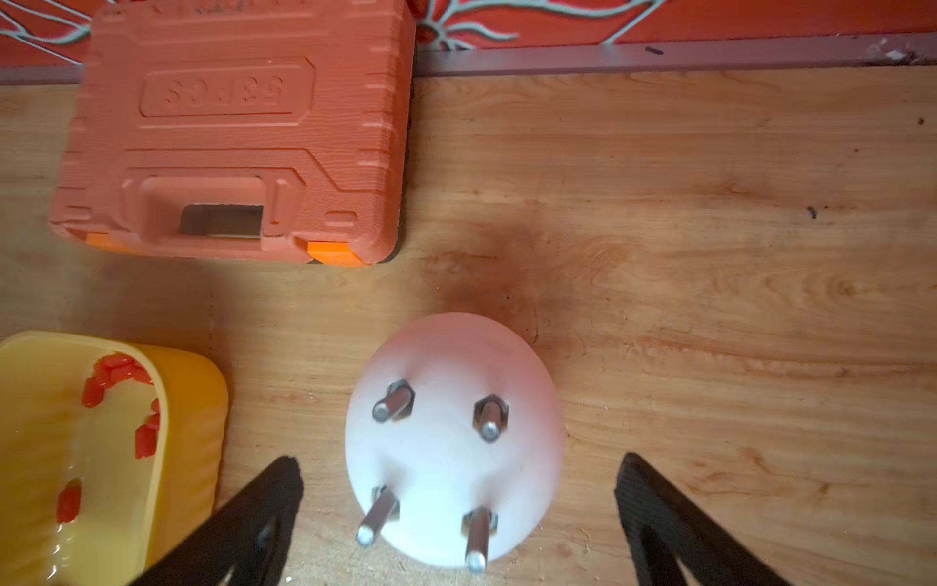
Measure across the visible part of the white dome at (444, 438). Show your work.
Real size ≈ 10.2 cm
Endpoints: (345, 425), (562, 455)
Size in the image = √((562 - 345)² + (455 - 425)²) = 219 px
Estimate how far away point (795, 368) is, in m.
0.22
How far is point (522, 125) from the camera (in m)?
0.27
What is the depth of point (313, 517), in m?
0.25
